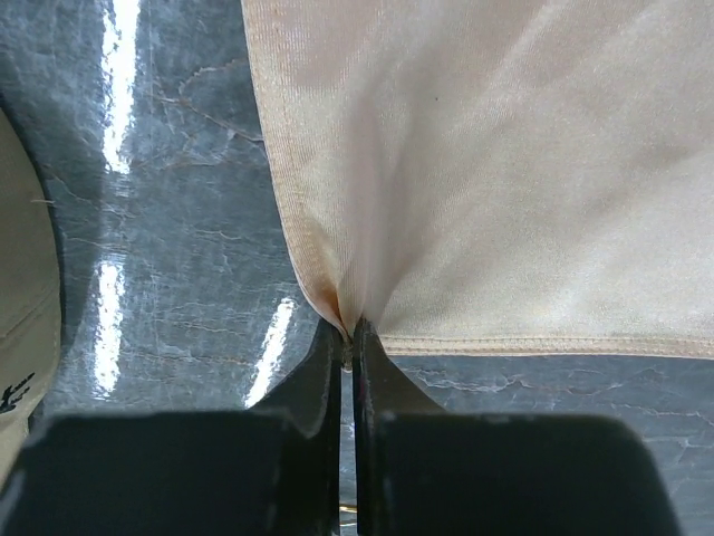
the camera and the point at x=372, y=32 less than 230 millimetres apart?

yep

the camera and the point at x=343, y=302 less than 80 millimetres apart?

nope

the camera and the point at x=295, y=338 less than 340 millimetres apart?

yep

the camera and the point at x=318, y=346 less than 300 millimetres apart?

yep

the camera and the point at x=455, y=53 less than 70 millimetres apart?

nope

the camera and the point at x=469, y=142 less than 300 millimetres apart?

yep

